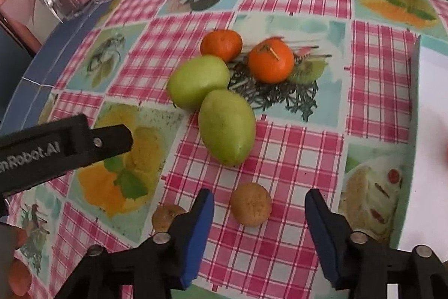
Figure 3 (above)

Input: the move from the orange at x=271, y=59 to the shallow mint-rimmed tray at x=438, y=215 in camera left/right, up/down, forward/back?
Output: Right 11.8cm, down 11.3cm and back 4.5cm
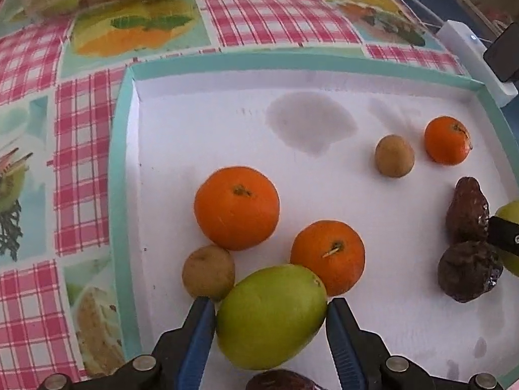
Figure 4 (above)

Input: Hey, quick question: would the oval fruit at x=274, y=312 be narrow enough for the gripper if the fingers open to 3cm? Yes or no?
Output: No
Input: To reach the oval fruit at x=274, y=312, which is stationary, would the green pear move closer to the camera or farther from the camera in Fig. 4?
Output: Closer
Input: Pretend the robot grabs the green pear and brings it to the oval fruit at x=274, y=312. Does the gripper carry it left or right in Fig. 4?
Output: Left
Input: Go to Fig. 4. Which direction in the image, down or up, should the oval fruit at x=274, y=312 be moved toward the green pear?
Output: Up
